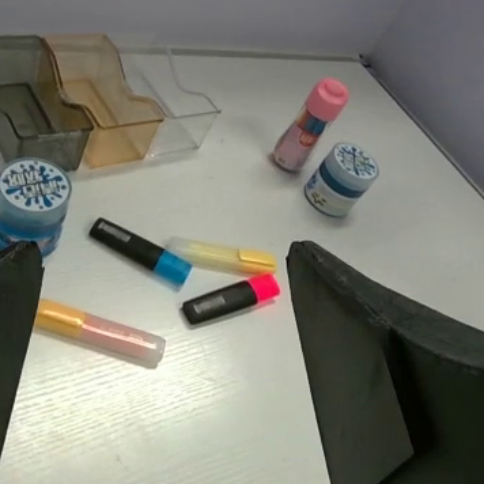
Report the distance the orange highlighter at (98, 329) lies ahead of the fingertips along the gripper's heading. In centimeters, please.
approx. 10.9 cm

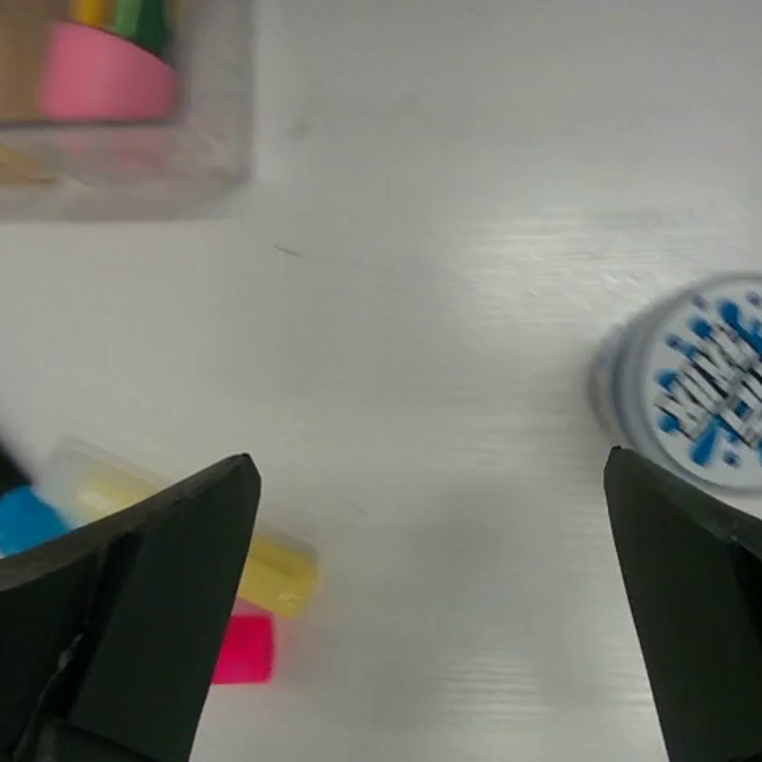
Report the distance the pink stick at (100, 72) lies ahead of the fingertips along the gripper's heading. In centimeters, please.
approx. 13.6 cm

